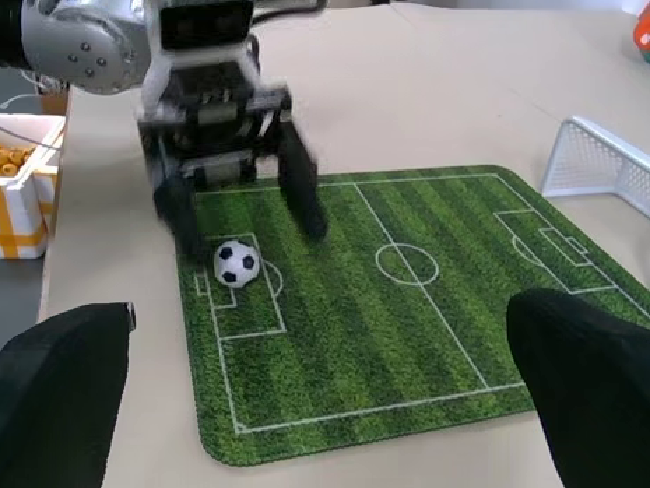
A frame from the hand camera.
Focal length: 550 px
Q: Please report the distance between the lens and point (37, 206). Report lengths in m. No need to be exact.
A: 1.44 meters
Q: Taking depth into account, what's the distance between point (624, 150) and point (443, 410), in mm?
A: 180 millimeters
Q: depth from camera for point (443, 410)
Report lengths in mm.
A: 209 millimeters
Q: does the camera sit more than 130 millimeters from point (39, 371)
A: no
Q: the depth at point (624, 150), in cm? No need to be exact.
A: 29 centimeters
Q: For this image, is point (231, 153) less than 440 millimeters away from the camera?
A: yes
